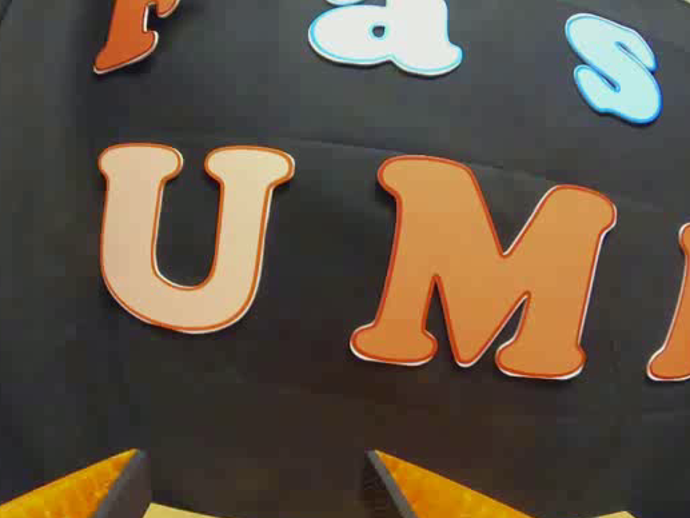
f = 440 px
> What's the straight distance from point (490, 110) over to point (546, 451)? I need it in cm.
60.0 centimetres
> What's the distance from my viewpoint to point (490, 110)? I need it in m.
0.555 metres
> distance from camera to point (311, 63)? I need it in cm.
58.1 centimetres
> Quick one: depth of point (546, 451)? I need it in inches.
23.0 inches
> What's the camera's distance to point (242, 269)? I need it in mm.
591 millimetres
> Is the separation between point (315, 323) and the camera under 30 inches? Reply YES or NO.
YES
